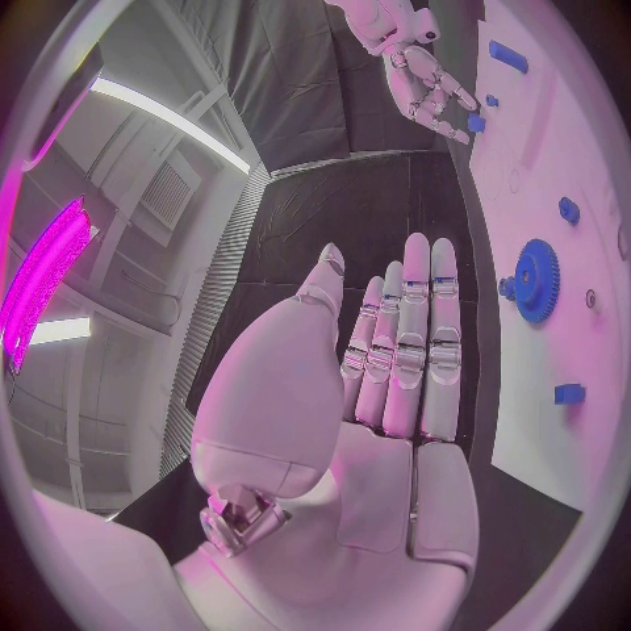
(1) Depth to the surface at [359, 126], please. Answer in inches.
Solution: 33.8 inches
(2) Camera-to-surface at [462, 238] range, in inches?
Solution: 23.5 inches
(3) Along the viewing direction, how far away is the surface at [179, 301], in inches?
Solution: 54.4 inches
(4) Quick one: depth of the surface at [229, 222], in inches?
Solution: 56.2 inches
